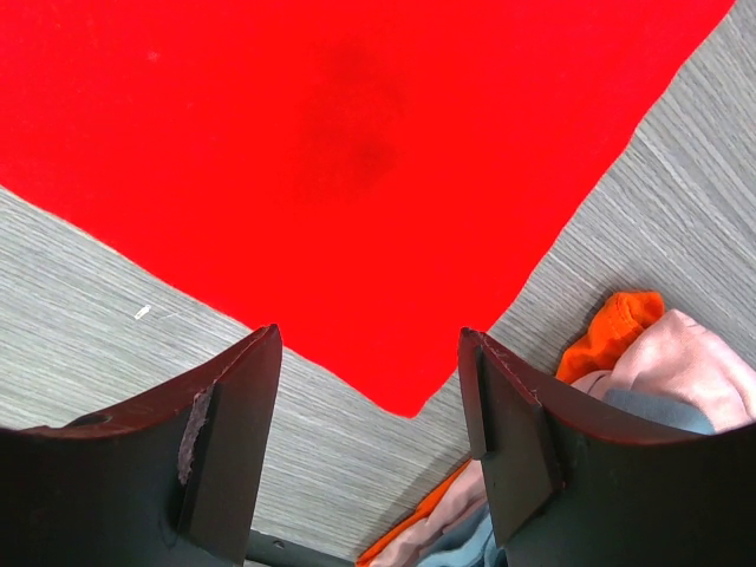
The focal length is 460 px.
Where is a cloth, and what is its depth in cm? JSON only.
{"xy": [629, 312], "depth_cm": 22.1}
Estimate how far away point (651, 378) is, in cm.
20.9
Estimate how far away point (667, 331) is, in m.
0.21
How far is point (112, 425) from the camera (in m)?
0.07
